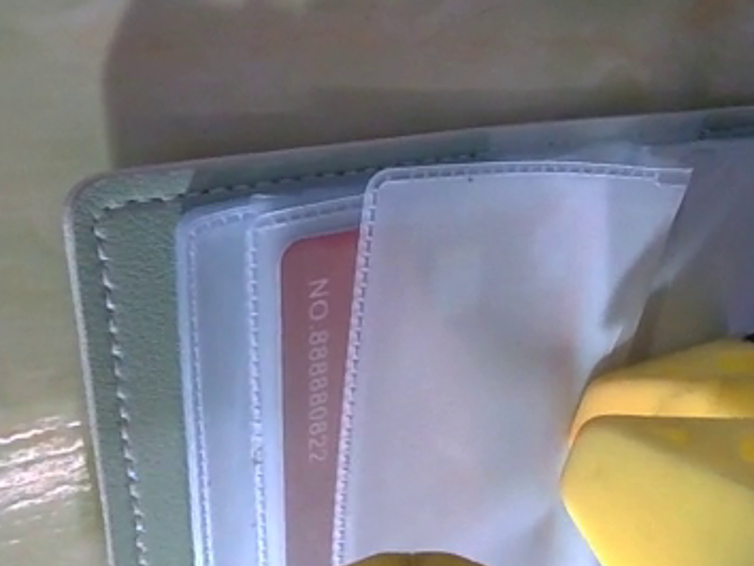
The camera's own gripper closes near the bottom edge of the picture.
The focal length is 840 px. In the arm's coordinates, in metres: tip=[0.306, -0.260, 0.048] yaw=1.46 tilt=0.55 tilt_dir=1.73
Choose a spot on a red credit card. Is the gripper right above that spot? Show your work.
Red credit card: at (314, 267)
Going straight down, the gripper lands at: (309, 428)
Gap right in the image: about 0.001 m
Gap up in the image: about 0.024 m
Image right, in the arm's axes = (cos(yaw), sin(yaw)) = (cos(1.46), sin(1.46)) = (0.111, 0.994)
Image up, in the arm's axes = (-sin(yaw), cos(yaw)) = (-0.994, 0.111)
Move = gap right * image right + gap up * image up = 0.001 * (0.111, 0.994) + 0.024 * (-0.994, 0.111) = (-0.024, 0.004) m
New position = tip + move = (0.306, -0.260) + (-0.024, 0.004) = (0.282, -0.256) m
Length of the move = sqrt((-0.024)^2 + 0.004^2) = 0.024 m
Lined up (within 0.02 m)? 0.024 >= 0.02, so no
